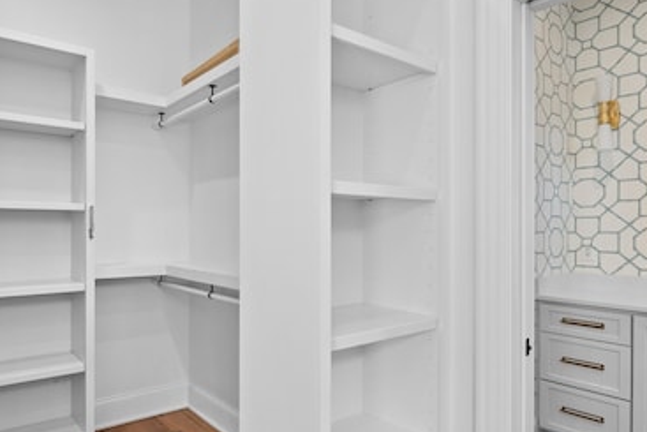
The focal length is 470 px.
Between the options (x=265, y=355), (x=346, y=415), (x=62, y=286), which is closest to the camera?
(x=265, y=355)

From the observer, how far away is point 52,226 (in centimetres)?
248

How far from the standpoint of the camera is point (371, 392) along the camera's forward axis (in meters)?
1.72

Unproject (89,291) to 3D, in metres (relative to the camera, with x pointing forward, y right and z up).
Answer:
(2.28, -1.20, -0.39)

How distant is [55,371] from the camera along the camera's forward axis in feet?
7.23

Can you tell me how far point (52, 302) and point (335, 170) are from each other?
184 cm

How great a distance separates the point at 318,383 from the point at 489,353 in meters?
0.60

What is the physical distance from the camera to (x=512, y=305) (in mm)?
1459

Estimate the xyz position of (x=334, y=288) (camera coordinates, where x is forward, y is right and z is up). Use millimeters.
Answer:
(1700, 31, -265)

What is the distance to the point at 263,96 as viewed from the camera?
1410 mm

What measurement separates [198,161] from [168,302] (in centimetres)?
93

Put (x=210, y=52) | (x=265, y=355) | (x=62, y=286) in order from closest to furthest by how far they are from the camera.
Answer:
(x=265, y=355)
(x=62, y=286)
(x=210, y=52)

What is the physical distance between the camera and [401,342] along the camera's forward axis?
1.63m

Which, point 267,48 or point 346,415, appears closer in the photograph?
point 267,48

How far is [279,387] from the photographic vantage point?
4.32 ft

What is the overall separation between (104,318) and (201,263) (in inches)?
25.7

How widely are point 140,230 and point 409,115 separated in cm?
192

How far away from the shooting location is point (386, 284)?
1.68m

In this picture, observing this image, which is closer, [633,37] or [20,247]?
[20,247]

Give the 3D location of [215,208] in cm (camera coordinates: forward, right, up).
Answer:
(271, -65, 4)

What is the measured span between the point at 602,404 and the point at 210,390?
7.03 feet

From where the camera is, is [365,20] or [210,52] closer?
[365,20]

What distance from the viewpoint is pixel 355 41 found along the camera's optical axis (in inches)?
51.3
